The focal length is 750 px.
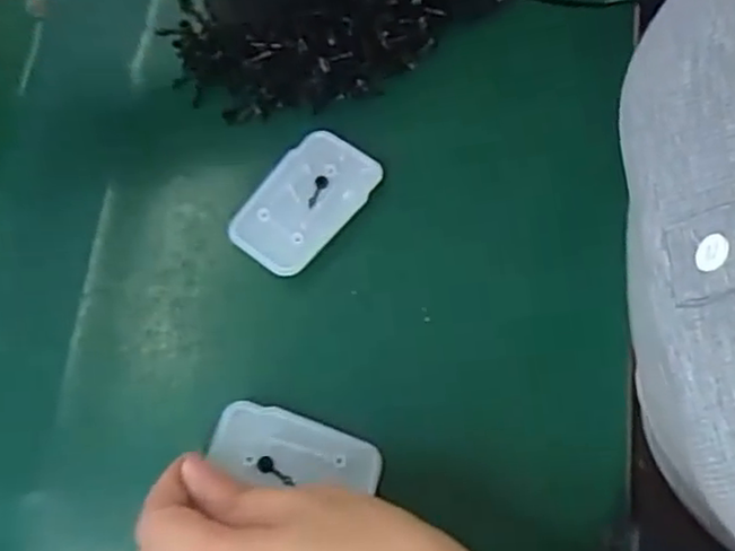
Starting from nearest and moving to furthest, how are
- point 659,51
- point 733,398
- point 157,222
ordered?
point 733,398 < point 659,51 < point 157,222

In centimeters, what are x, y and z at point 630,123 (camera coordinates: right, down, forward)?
(9.0, -5.2, 25.1)

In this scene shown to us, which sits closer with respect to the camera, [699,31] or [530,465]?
[699,31]

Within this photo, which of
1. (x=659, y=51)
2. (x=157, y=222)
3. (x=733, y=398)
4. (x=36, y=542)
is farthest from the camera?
(x=157, y=222)

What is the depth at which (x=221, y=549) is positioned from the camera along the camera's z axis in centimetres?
24.4

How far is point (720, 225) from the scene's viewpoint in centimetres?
21.0

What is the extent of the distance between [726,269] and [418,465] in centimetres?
16.4

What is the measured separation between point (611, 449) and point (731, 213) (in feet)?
0.443

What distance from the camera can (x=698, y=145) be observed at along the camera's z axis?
0.223 m

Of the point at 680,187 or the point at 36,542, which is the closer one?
the point at 680,187

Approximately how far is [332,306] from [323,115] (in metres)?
0.094

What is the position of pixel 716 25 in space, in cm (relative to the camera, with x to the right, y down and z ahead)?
(10.6, -7.6, 22.1)

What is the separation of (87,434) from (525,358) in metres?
0.191

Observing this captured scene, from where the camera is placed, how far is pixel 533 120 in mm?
358

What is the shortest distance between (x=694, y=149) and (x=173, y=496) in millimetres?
217

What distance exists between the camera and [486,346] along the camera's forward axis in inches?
13.12

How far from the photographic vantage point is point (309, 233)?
13.42 inches

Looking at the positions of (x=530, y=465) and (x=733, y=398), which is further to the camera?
(x=530, y=465)

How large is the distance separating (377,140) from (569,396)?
0.148m

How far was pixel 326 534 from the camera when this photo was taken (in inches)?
9.67

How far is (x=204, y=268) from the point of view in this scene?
0.342 m

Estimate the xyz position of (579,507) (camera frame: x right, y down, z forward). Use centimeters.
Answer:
(8.7, 9.5, 30.1)

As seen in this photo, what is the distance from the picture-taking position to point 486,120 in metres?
0.361
